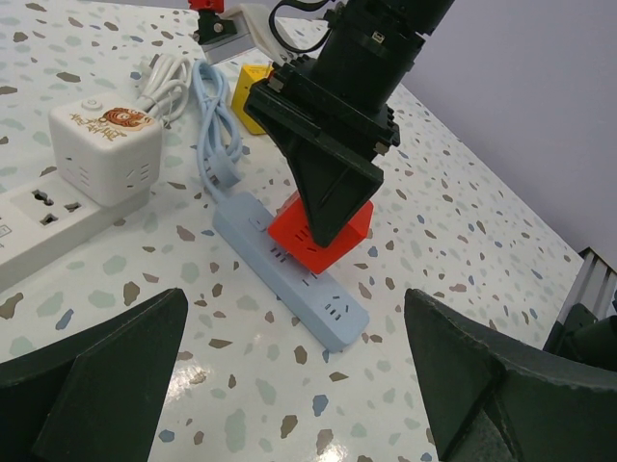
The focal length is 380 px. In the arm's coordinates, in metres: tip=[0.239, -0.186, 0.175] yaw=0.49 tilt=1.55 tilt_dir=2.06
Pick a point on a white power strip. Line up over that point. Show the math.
White power strip: pixel (38, 226)
Where the gripper would land: (207, 410)
Error right in the image ≈ -0.143 m
Error up in the image ≈ 0.095 m
Image right, in the arm's axes = (cos(yaw), sin(yaw)) = (cos(0.49), sin(0.49)) = (0.882, 0.471)
Image up, in the arm's axes = (-sin(yaw), cos(yaw)) = (-0.471, 0.882)
Move = error right × image right + error up × image up = -0.143 × (0.882, 0.471) + 0.095 × (-0.471, 0.882) = (-0.171, 0.016) m
Target = tip + move = (0.239, -0.186) + (-0.171, 0.016) = (0.068, -0.170) m
Length of the move = √((-0.171)² + 0.016²) = 0.172 m
Lined up to begin with (within 0.02 m)? 0.172 ≥ 0.02, so no
